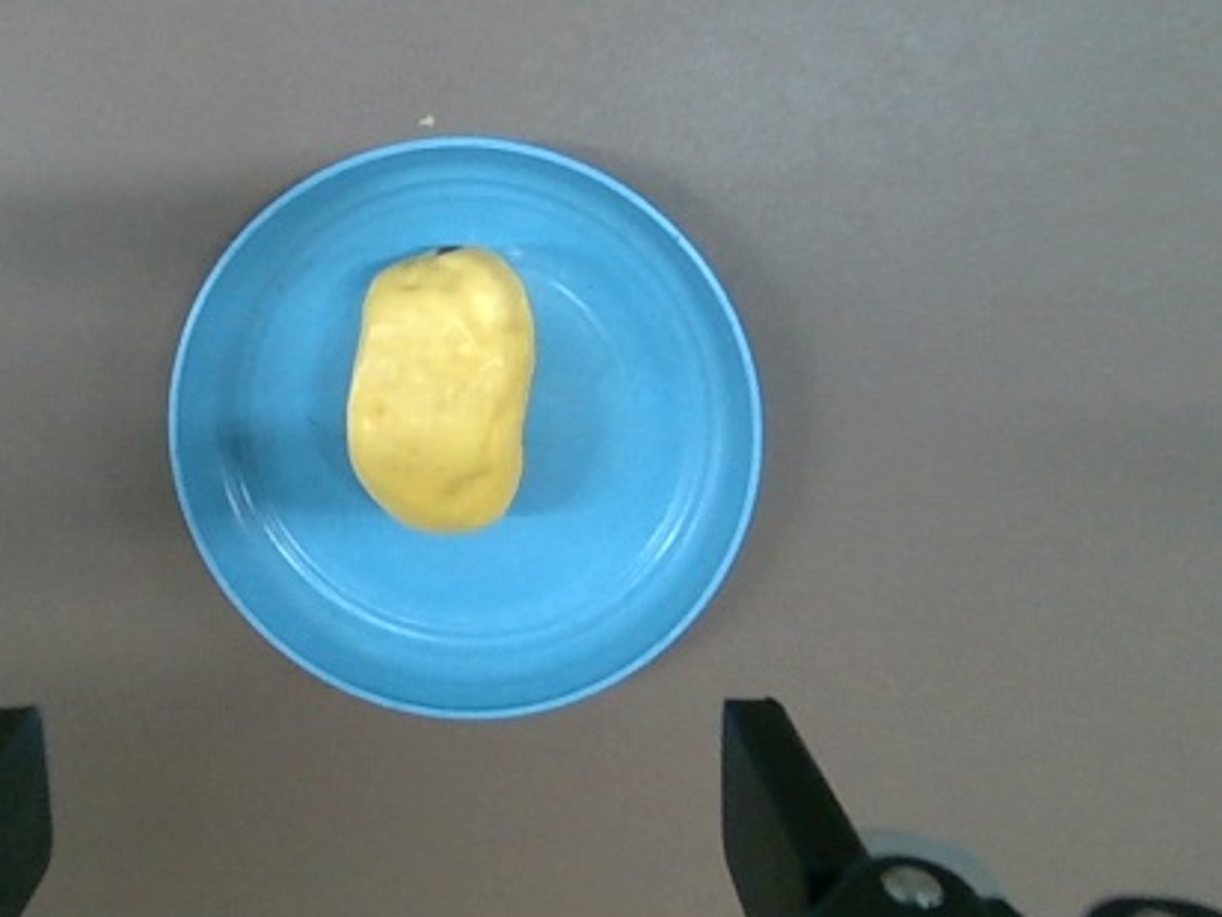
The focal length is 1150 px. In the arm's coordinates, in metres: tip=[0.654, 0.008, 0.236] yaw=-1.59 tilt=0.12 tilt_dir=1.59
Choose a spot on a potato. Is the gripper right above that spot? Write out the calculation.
Potato: at (440, 393)
Spot straight below the gripper: (493, 429)
Offset right in the picture ≈ -0.015 m
Offset up in the picture ≈ 0.012 m
Picture right, in the arm's axes = (cos(yaw), sin(yaw)) = (cos(-1.59), sin(-1.59)) = (-0.019, -1.000)
Picture up, in the arm's axes = (-sin(yaw), cos(yaw)) = (1.000, -0.019)
Move = offset right × picture right + offset up × picture up = -0.015 × (-0.019, -1.000) + 0.012 × (1.000, -0.019) = (0.012, 0.015) m
Target = tip + move = (0.654, 0.008) + (0.012, 0.015) = (0.666, 0.023) m
Distance to move = √(0.012² + 0.015²) = 0.019 m
Lined up (within 0.02 m)? 0.019 < 0.02, so yes
